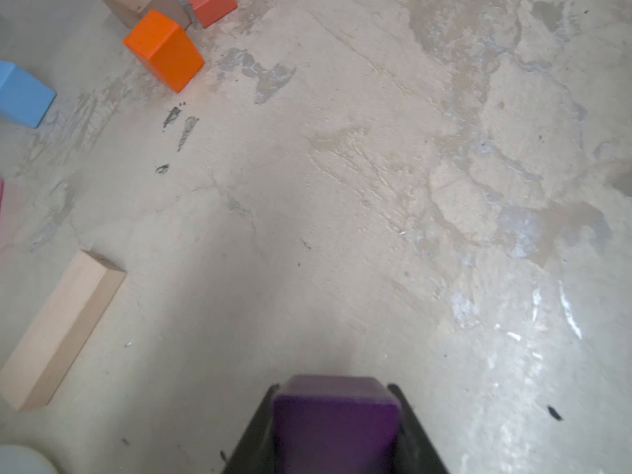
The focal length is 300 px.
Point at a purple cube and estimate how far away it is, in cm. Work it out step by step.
Position in the image: (336, 415)
Endpoints: (274, 440), (394, 440)
Span in the image = 394 − 274 = 120 px
True span ≈ 2.8 cm
Distance = focal length × true span ÷ span in the image = 300 × 2.8 ÷ 120 = 7.0 cm
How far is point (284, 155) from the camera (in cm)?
17.6
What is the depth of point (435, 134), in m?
0.162
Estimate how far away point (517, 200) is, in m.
0.144
